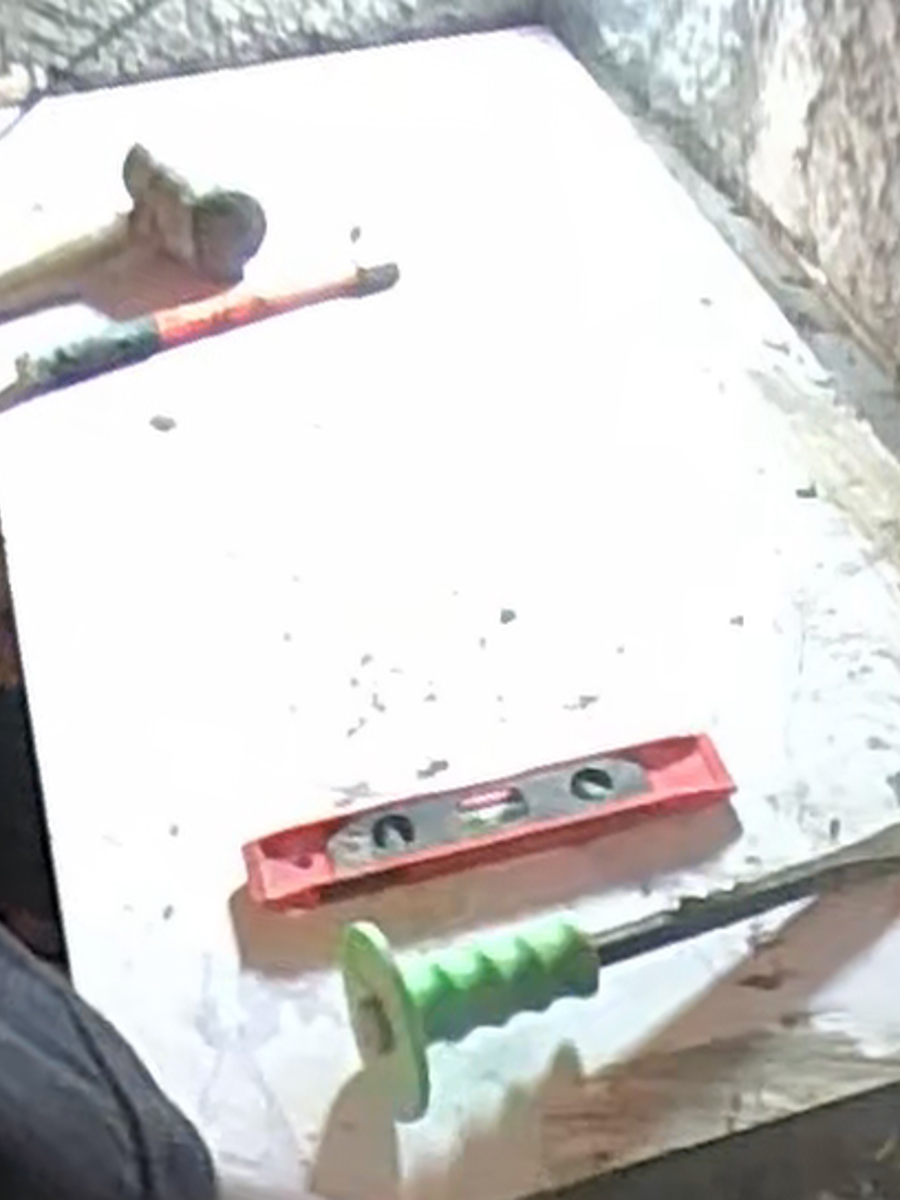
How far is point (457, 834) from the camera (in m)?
0.766
